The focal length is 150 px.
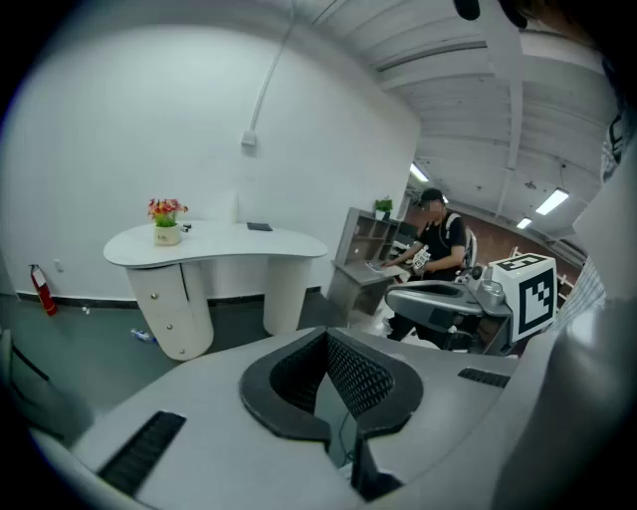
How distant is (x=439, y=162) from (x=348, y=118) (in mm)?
2847

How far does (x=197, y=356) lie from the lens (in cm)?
68.2

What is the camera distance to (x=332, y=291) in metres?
1.726

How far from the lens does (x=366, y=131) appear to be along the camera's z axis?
1.203m

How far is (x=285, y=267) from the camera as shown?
867 mm

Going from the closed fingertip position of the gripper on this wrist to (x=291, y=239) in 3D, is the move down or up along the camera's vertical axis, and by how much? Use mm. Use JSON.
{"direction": "up", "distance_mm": 150}

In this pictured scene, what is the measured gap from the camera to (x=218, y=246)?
60.0 cm

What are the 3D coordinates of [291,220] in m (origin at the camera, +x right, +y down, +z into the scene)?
(-0.256, -0.282, 1.214)

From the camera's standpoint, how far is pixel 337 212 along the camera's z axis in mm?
1428

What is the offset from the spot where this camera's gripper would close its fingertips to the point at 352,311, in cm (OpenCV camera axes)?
(39.8, 69.6, 179.2)

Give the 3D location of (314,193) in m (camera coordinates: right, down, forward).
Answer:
(-0.068, -0.515, 1.218)

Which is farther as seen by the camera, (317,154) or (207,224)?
(317,154)

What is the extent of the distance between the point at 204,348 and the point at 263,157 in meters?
1.337

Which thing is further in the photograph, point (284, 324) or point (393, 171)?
point (393, 171)

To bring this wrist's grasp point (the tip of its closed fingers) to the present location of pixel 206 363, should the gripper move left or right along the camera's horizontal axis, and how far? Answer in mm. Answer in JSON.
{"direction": "left", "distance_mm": 67}

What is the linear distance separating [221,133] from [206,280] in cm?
107.8

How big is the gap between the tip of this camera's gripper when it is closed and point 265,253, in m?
0.620

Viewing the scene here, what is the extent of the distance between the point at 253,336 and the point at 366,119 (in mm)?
2169

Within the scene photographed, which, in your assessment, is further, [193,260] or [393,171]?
[393,171]

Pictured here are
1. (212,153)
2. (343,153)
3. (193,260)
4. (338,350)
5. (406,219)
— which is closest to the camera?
(338,350)

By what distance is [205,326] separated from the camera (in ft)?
2.438

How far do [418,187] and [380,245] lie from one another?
399.1 cm

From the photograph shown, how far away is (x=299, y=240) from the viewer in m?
0.962

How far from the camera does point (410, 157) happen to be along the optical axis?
1658 mm

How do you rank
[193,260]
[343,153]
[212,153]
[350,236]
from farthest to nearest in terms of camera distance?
1. [350,236]
2. [343,153]
3. [212,153]
4. [193,260]

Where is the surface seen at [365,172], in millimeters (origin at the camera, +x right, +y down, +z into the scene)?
(446, -838, 1400)

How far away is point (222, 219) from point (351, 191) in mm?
1163
